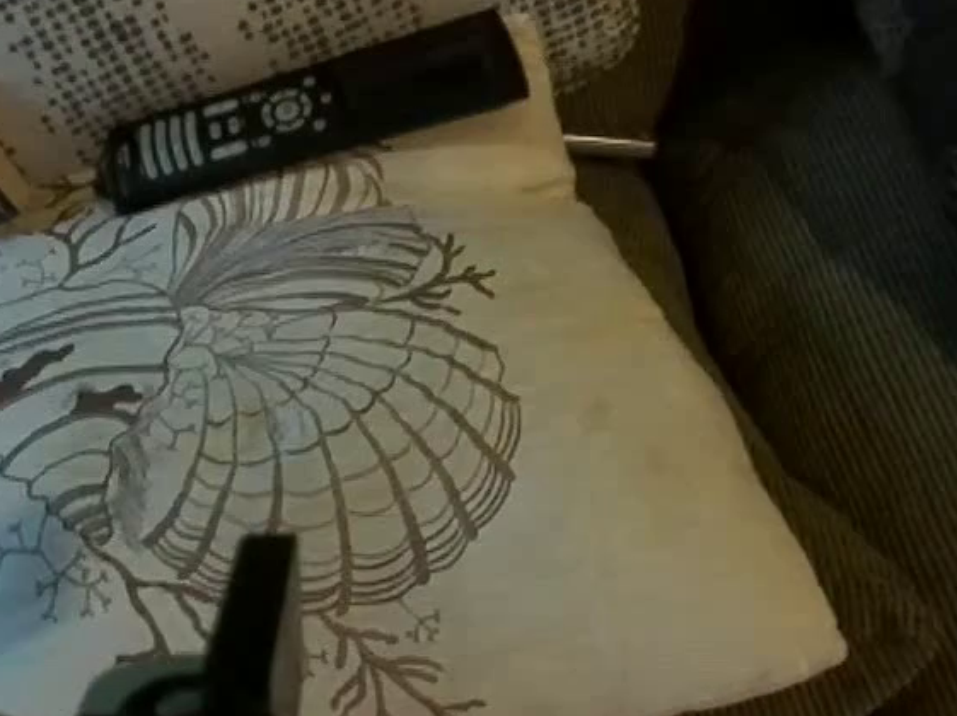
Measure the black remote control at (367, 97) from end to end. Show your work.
Real size ≈ 23.8 cm
Edges: (97, 182), (516, 51)
Size in the image = sqrt((516 - 97)^2 + (182 - 51)^2) = 439 px
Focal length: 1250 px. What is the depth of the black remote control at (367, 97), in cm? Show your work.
Depth = focal length * real size / size in the image = 1250 * 23.8 / 439 = 67.8 cm
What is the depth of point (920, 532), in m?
0.65
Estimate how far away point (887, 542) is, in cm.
65.9
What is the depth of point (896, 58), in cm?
69.2
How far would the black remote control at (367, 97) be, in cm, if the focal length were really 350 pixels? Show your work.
Depth = focal length * real size / size in the image = 350 * 23.8 / 439 = 19.0 cm
